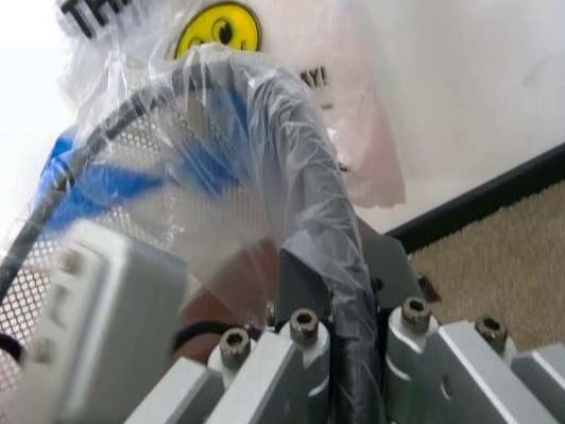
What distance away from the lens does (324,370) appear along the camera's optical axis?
8.5 centimetres

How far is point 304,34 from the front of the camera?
1.027 ft

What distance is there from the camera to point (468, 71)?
424 millimetres

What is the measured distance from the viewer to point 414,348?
0.269 feet

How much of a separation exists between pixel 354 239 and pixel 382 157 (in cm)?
24.7

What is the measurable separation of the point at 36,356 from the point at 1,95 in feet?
1.489

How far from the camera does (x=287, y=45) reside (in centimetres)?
33.1

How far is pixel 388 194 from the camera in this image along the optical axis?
348mm

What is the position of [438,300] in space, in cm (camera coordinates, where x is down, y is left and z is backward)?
(9.8, -23.3, -50.1)

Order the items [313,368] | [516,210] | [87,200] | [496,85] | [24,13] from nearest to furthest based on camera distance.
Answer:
1. [313,368]
2. [87,200]
3. [24,13]
4. [496,85]
5. [516,210]

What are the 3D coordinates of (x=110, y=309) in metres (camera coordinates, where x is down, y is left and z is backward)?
(0.020, 0.046, -0.094)

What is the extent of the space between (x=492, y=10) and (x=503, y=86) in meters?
0.081

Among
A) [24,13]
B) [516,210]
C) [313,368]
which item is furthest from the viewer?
[516,210]

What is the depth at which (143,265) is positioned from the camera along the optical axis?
10.1 cm

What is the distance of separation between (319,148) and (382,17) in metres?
0.339

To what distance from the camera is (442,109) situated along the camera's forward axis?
0.447m

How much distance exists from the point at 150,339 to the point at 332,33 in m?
0.252

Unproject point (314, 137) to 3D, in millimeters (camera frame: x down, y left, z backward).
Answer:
(-18, -10, -110)

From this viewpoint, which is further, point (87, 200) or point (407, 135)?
point (407, 135)

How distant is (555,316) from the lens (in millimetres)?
414

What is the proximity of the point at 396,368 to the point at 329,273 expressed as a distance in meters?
0.026

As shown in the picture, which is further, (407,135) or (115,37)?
(407,135)

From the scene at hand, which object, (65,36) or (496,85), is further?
(496,85)
